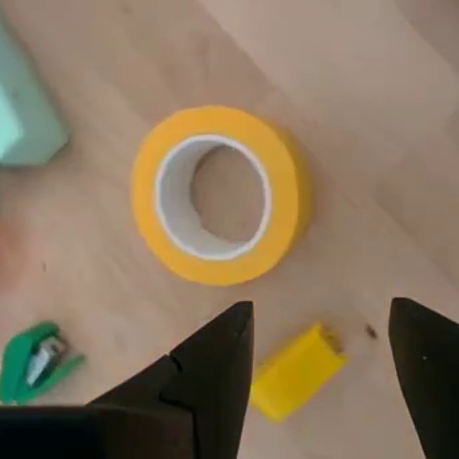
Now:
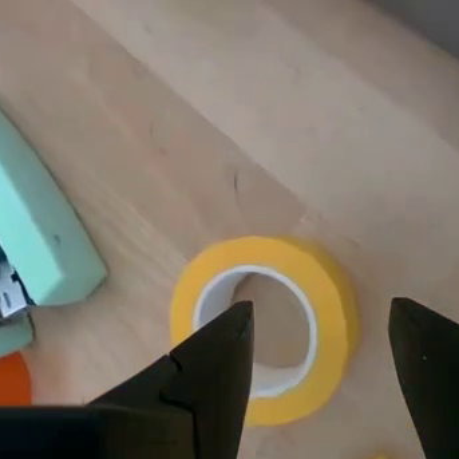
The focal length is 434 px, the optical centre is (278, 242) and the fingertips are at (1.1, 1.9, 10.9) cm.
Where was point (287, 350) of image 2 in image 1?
[242, 220]
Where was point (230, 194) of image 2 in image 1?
[199, 65]
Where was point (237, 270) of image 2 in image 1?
[200, 139]
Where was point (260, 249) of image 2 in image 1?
[225, 119]
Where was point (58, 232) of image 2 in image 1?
[15, 87]
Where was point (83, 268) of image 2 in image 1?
[43, 129]
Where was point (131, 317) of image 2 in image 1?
[93, 186]
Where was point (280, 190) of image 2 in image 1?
[249, 65]
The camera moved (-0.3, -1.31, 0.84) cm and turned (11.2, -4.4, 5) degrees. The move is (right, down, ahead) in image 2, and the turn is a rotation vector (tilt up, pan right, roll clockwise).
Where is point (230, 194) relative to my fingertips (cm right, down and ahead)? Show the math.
In image 1: (199, 65)
Lens distortion: small
Without the rotation = (199, 65) rotated by (-11.2, 4.4, -5) degrees = (226, 165)
Shift in y = 165 − 194 = -29 px
Pixels from centre = 165 − 242 = -77 px
Depth = (focal length × move down − pixels from centre × move ahead) / shift = (434 × (-1.31) − (-77) × 0.84) / (-29) = (-568.54 − (-64.68)) / (-29) = -503.86 / (-29) = 17.4 cm
Right of the camera = (x − centre x) × depth / focal length = (230 − 278) × 17.4 / 434 = -1.9 cm
Down from the camera = (y − centre y) × depth / focal length = (194 − 242) × 17.4 / 434 = -1.9 cm
Offset = (right, down, depth) − fingertips = (-1.9, -1.9, 17.4) − (1.1, 1.9, 10.9) = (-3.0, -3.8, 6.5) cm
Between the fingers? no
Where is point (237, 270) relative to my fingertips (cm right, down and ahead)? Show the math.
In image 1: (200, 139)
Lens distortion: small
Without the rotation = (200, 139) rotated by (-11.2, 4.4, -5) degrees = (231, 232)
Shift in y = 232 − 270 = -38 px
Pixels from centre = 232 − 242 = -10 px
Depth = (focal length × move down − pixels from centre × move ahead) / shift = (434 × (-1.31) − (-10) × 0.84) / (-38) = (-568.54 − (-8.4)) / (-38) = -560.14 / (-38) = 14.7 cm
Right of the camera = (x − centre x) × depth / focal length = (237 − 278) × 14.7 / 434 = -1.4 cm
Down from the camera = (y − centre y) × depth / focal length = (270 − 242) × 14.7 / 434 = 0.9 cm
Offset = (right, down, depth) − fingertips = (-1.4, 0.9, 14.7) − (1.1, 1.9, 10.9) = (-2.5, -1.0, 3.8) cm
Between the fingers? no
